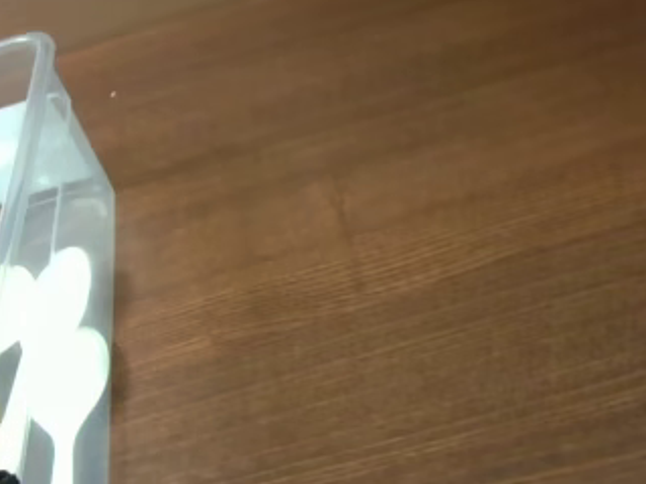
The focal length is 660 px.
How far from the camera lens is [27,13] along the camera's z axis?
55.7 cm

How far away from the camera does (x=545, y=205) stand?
1.044ft

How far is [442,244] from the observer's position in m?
0.316

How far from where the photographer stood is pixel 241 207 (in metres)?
0.371

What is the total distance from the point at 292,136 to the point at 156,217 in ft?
0.315

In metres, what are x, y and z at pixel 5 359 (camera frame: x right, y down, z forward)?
(-0.146, 0.054, 0.304)

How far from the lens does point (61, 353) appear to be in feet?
0.992

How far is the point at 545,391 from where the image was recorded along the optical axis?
248 millimetres

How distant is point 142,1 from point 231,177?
26.4cm

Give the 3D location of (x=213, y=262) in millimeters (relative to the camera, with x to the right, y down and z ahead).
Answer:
(-57, 11, 344)

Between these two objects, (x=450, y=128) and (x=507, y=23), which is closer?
(x=450, y=128)

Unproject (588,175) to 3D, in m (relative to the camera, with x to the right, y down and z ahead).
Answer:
(0.133, -0.033, 0.326)

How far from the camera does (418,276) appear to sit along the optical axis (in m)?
0.304

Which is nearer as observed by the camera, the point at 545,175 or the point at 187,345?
the point at 187,345

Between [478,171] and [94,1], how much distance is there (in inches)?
15.14

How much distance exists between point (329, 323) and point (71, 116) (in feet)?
0.643

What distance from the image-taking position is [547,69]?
40.0 centimetres

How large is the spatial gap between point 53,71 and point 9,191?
125 millimetres

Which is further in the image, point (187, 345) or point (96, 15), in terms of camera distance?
point (96, 15)

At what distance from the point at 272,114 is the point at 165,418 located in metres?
0.224

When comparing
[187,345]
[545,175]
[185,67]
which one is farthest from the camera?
[185,67]

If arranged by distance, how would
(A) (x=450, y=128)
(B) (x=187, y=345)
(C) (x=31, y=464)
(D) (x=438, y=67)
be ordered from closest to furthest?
1. (C) (x=31, y=464)
2. (B) (x=187, y=345)
3. (A) (x=450, y=128)
4. (D) (x=438, y=67)

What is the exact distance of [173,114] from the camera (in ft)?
1.522
